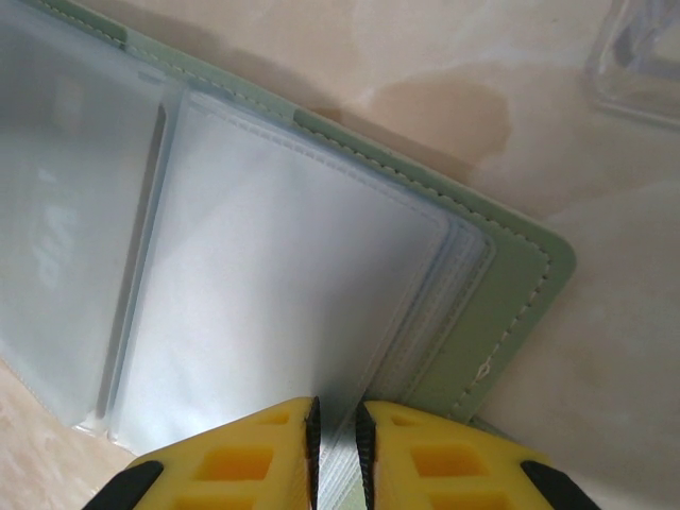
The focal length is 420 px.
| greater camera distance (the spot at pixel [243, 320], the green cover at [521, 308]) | spot at pixel [243, 320] |
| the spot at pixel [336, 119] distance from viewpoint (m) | 0.082 |
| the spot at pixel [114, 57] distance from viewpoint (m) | 0.094 |
